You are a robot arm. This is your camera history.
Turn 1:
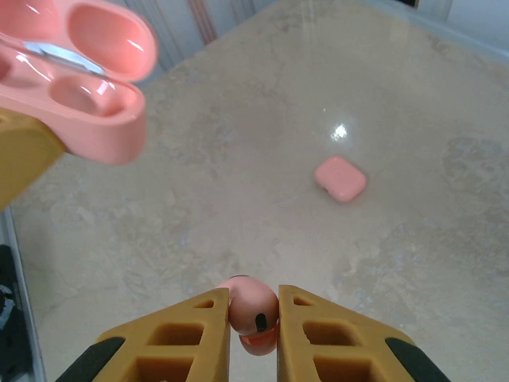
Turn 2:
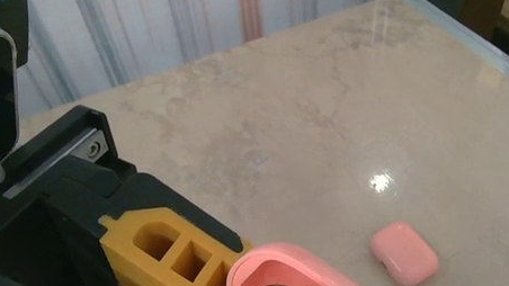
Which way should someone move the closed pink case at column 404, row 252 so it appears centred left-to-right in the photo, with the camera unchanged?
left
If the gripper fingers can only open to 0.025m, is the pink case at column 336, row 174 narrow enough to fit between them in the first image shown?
No.
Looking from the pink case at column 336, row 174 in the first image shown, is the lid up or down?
up
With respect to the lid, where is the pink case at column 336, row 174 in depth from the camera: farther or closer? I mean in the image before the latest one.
farther
